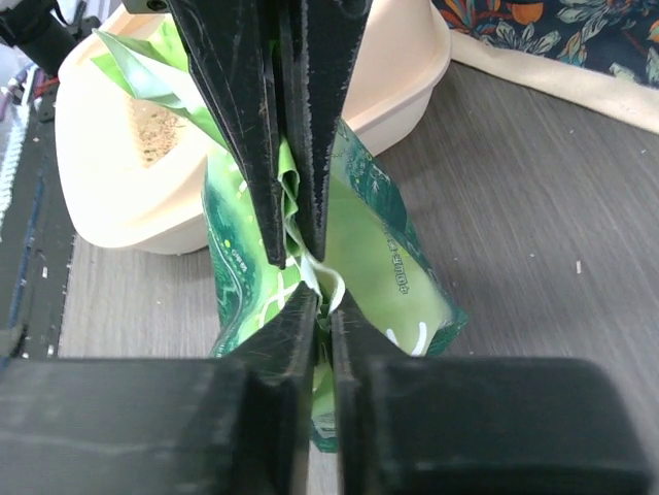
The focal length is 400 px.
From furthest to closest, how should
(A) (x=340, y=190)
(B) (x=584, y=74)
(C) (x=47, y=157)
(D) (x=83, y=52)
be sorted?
1. (C) (x=47, y=157)
2. (D) (x=83, y=52)
3. (B) (x=584, y=74)
4. (A) (x=340, y=190)

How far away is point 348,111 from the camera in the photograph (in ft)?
0.988

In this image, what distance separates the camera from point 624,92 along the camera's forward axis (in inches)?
13.29

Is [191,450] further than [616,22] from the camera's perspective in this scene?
No

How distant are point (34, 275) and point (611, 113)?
587 millimetres

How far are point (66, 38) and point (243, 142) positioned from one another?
60.8 centimetres

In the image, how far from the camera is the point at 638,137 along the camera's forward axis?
333 mm

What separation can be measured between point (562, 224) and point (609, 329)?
8.6cm

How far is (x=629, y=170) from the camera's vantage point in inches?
12.73

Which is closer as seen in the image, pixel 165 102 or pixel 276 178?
pixel 276 178

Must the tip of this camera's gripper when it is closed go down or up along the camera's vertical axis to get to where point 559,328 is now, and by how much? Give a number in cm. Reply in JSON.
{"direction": "down", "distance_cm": 4.1}

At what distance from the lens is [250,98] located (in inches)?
3.71

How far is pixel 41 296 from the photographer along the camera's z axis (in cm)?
41.8

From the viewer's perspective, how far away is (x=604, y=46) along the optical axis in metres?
0.330

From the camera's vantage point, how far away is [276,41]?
93 mm

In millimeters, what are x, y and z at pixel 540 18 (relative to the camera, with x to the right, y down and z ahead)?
(180, -197, 343)

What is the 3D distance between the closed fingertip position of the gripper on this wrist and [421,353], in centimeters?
4.4

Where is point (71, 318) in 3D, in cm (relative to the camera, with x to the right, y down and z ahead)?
(-25.8, 7.1, 39.7)

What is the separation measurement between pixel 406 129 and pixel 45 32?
48.9 centimetres

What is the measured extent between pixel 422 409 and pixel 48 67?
697 mm

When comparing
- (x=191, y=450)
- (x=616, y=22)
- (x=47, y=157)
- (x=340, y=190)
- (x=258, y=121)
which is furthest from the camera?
(x=47, y=157)

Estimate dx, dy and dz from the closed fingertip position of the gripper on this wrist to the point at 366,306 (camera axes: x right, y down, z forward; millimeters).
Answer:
(16, 5, 4)

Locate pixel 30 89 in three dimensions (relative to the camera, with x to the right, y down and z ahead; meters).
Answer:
(-0.436, -0.228, 0.578)

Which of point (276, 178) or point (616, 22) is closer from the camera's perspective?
point (276, 178)

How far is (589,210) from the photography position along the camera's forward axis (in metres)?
0.318

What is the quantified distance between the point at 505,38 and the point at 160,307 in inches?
16.16

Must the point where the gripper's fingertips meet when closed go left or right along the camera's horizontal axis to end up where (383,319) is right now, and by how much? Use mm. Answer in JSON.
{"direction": "right", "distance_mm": 23}
